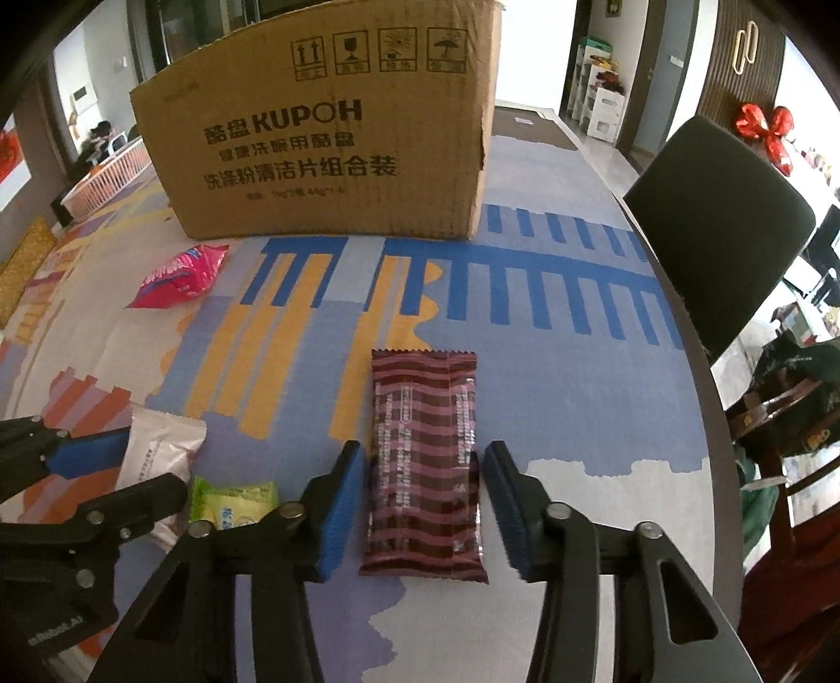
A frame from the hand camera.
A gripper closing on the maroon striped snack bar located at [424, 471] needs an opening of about four centimetres.
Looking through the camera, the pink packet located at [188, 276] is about fourteen centimetres away.
